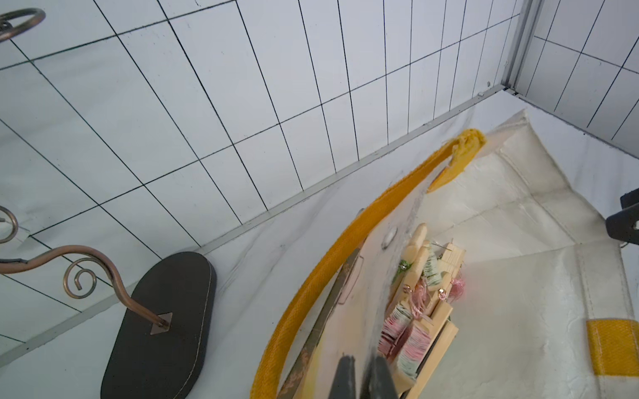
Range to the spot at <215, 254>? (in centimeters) 49.3 cm.
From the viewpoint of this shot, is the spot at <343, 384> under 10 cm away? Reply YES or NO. YES.
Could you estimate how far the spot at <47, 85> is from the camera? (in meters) 0.331 m.
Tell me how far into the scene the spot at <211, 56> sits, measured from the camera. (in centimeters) 37.5 cm.
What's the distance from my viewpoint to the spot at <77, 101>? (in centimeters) 34.7 cm.
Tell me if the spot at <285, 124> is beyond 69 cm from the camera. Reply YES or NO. NO.
